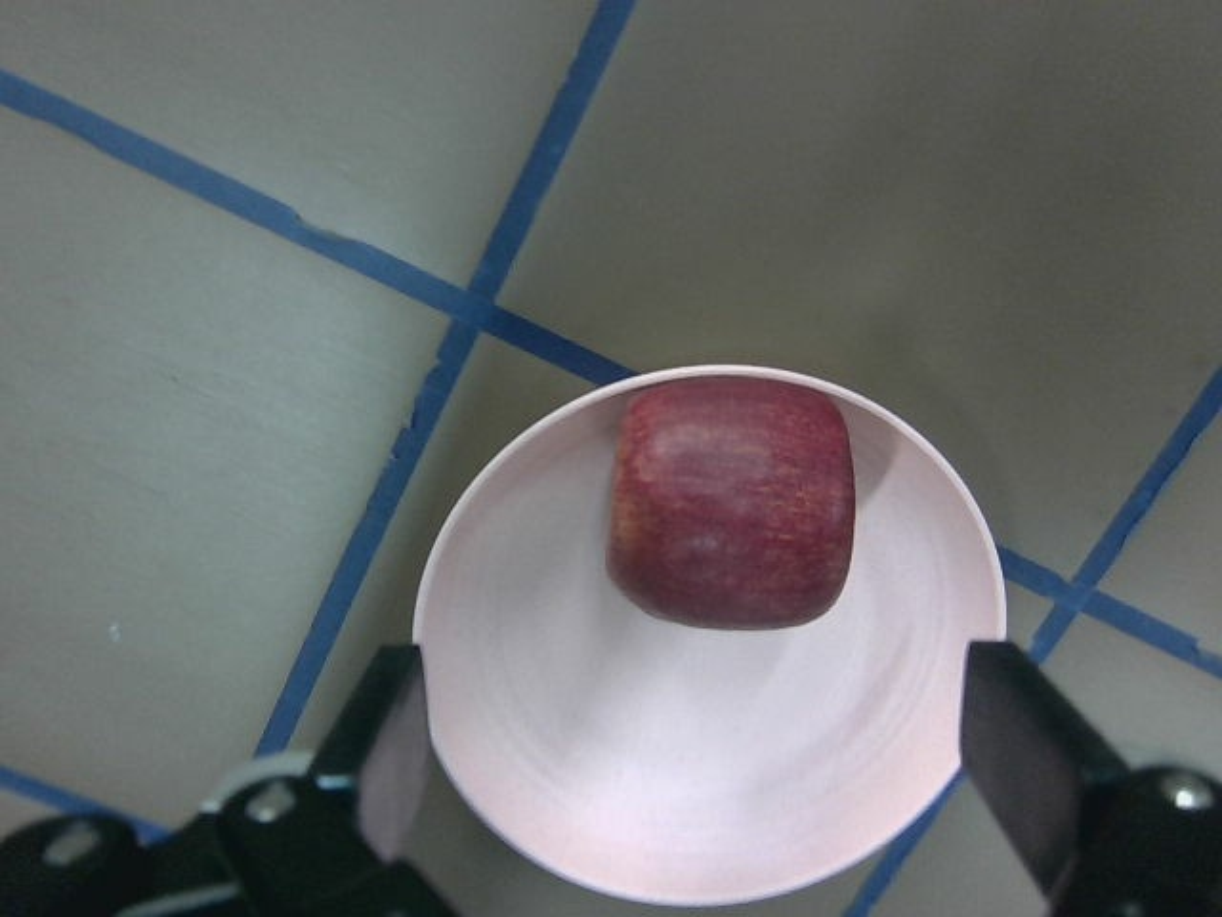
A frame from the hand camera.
Prompt: Would the robot find the dark red apple at pixel 732,491 narrow enough for its fingers, which open to 3.8 centimetres?
Response: No.

Prompt: Which 3D move takes the plate at pixel 663,763 to the dark red apple at pixel 732,491, stated as camera left/right, up/down and forward/back distances? (in centimetres) Round it.
Response: right 1, then up 11, then back 10

